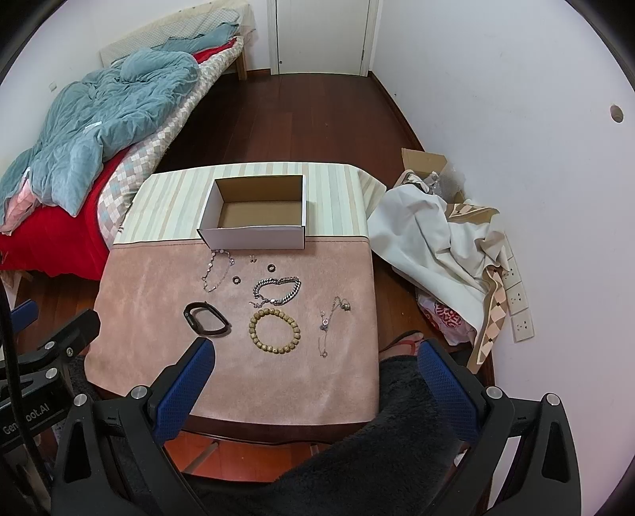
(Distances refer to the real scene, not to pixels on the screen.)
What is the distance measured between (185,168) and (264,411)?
1.317m

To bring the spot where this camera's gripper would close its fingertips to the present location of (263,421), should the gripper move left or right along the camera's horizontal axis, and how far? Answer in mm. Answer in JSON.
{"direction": "left", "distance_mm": 80}

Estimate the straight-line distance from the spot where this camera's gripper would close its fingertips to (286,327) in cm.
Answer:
26.2

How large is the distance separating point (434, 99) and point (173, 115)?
123.1 centimetres

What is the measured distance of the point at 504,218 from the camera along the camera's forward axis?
2.104 feet

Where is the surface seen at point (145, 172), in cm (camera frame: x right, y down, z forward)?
(-52.8, -30.3, 57.8)

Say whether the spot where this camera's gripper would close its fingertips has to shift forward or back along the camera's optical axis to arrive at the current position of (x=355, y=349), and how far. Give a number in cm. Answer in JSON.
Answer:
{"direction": "forward", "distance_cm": 24.1}

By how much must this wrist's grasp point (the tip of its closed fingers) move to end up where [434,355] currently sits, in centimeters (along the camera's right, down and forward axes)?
(5.0, 0.0, -3.8)

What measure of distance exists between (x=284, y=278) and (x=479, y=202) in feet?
2.709

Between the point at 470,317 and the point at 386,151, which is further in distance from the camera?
the point at 386,151

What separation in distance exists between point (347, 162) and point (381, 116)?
681 millimetres

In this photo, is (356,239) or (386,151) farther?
(386,151)

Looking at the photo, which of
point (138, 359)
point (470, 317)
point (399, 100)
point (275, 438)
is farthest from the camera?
point (399, 100)

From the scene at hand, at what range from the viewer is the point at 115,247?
43.0 cm

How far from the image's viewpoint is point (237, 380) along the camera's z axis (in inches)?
13.34

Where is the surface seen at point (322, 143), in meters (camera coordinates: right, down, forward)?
(0.040, -0.720, 1.265)

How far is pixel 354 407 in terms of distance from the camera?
32.8cm

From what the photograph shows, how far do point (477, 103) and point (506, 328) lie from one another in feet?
2.788

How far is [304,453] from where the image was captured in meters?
0.633

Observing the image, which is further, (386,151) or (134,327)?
(386,151)

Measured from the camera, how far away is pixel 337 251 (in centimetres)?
44.4

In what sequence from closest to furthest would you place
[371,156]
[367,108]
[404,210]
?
[404,210], [371,156], [367,108]

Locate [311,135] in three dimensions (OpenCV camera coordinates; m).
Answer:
(-0.025, -0.792, 1.295)

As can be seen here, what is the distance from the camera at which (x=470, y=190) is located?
2.705 feet

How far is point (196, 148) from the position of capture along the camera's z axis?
4.040 feet

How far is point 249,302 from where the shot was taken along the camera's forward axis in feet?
1.296

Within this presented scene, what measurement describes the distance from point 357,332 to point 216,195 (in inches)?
14.36
